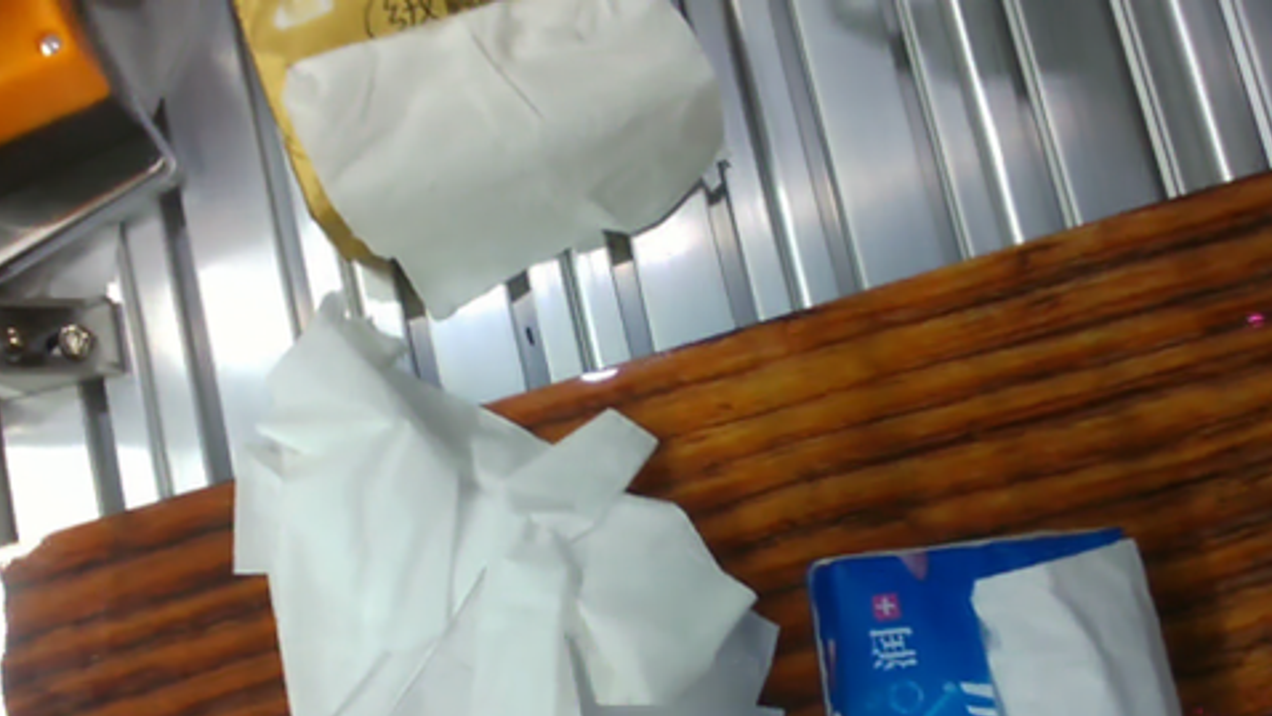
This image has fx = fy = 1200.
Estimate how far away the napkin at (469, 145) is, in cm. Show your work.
Real size ≈ 12.7 cm
Edges: (337, 204), (698, 46)
Size in the image = √((698 - 337)² + (204 - 46)²) = 394 px
Distance from the camera = focal length · real size / size in the image = 1200 · 12.7 / 394 = 38.7 cm
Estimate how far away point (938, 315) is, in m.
0.434
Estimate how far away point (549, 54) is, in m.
0.389
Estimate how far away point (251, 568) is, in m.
0.424
